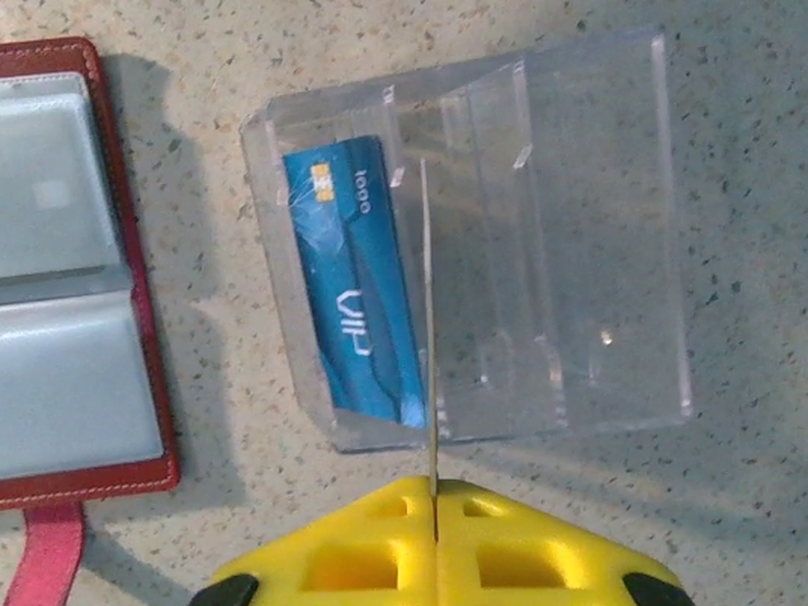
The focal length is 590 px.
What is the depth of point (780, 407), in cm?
22.9
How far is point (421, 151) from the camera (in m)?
0.203
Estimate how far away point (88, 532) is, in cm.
22.5
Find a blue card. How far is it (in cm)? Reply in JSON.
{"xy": [355, 284], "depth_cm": 17.5}
